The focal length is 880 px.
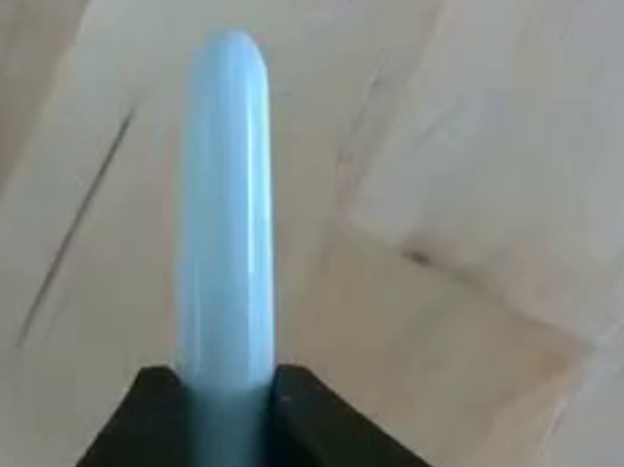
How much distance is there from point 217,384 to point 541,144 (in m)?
0.07

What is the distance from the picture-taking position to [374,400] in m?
0.13

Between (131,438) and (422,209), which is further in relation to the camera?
(422,209)

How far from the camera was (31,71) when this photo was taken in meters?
0.12

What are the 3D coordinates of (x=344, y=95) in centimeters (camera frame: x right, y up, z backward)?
(0.4, 2.0, -13.0)

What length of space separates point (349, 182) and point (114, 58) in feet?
0.12

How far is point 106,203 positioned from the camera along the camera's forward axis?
12.2cm

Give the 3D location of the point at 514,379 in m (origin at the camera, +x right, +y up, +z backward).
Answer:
(0.030, -0.022, -0.138)

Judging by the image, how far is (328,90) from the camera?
0.424 feet

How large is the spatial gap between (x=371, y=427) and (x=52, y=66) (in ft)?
0.22

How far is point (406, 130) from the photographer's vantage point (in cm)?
13.2

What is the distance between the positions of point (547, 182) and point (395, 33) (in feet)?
0.10

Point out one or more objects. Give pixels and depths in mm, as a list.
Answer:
- marker (225, 193): 98 mm

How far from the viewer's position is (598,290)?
141 mm

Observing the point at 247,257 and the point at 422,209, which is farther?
the point at 422,209

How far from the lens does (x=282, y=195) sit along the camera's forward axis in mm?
128

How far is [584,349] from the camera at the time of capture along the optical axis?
0.14 m
